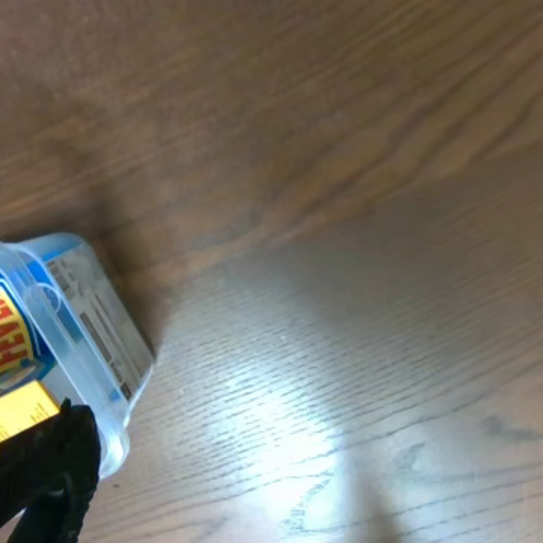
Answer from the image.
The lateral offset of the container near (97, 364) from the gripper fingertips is thirteen centimetres to the left.
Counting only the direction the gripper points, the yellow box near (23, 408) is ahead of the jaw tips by twelve centimetres.
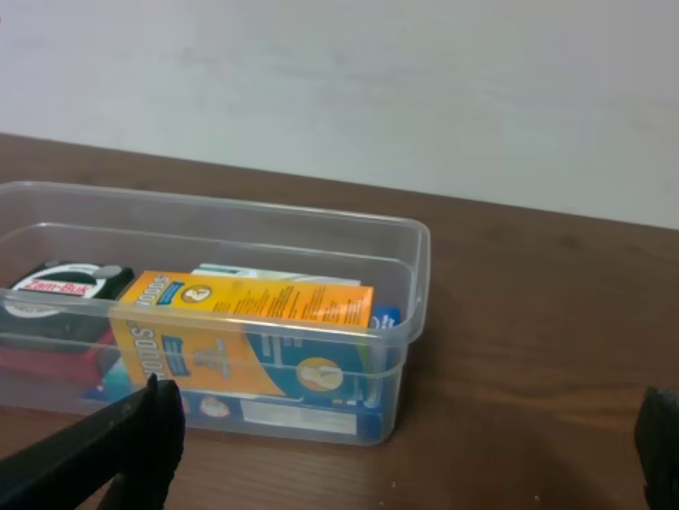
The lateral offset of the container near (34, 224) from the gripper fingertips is twenty-eight centimetres to the left.
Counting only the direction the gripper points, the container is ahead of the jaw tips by twenty-four centimetres.
